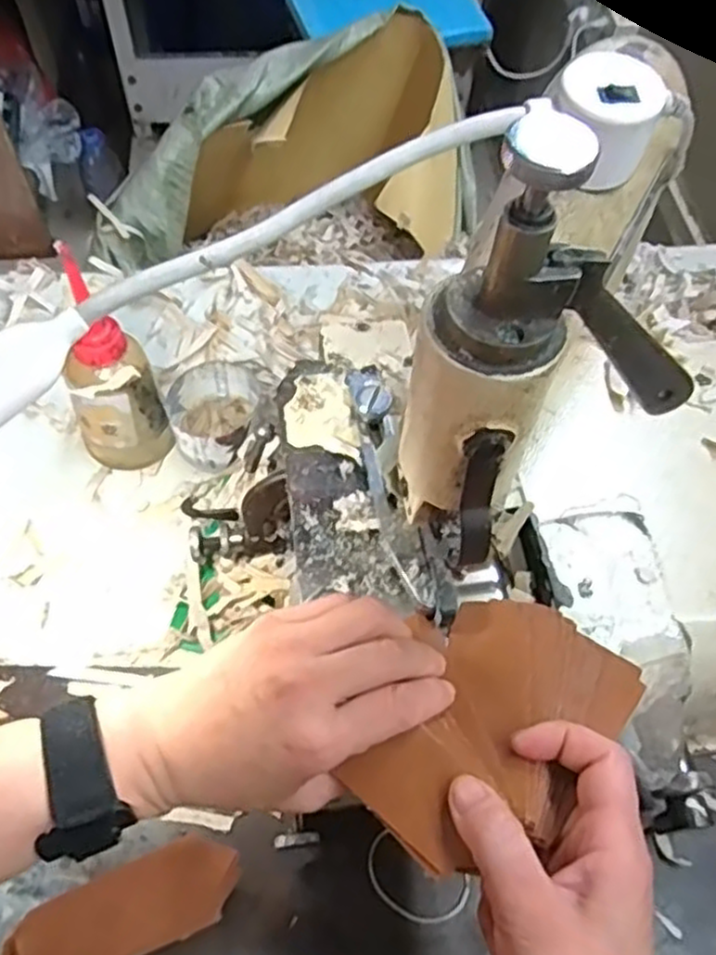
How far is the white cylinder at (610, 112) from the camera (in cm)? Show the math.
Opposite edges: (609, 50), (609, 191)
Physical size ≈ 5.4 cm
Apparent size = 191 - 50 = 141 px
Focal length ≈ 740 px
Distance from the camera = focal length × physical size / apparent size = 740 × 5.4 / 141 = 28.3 cm
